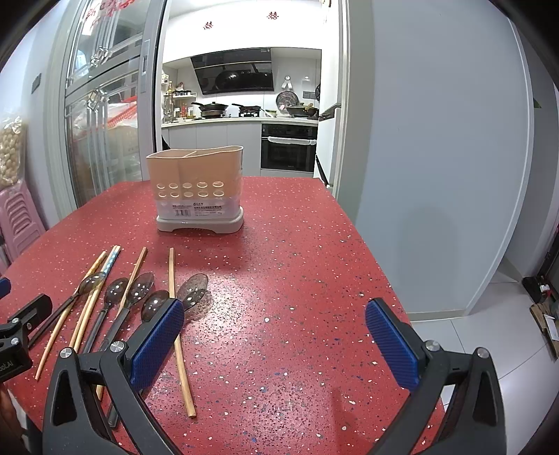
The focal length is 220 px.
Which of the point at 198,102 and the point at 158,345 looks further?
the point at 198,102

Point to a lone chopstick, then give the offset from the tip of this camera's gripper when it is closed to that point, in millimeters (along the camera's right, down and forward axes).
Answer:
(181, 361), offset (-78, 65, 18)

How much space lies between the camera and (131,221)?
1.221 ft

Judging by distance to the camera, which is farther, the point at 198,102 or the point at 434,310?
the point at 198,102

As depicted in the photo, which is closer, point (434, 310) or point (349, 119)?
point (349, 119)

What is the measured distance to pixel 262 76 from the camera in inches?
75.61

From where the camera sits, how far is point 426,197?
528 millimetres

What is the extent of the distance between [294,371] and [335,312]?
80 mm

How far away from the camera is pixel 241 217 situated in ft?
1.163

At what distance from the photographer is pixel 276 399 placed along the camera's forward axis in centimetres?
12.9

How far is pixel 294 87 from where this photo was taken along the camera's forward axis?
77.78 inches

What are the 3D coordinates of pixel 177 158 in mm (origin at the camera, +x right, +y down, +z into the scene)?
(-140, -118, 274)

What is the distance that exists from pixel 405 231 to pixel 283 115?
2045mm

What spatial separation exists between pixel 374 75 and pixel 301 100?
2016mm

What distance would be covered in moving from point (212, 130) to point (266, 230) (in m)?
1.957

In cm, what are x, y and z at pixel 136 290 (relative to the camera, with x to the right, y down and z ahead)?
(-15.5, 5.7, 20.2)

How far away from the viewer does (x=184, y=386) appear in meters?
0.127

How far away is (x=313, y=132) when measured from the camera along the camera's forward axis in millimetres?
1792
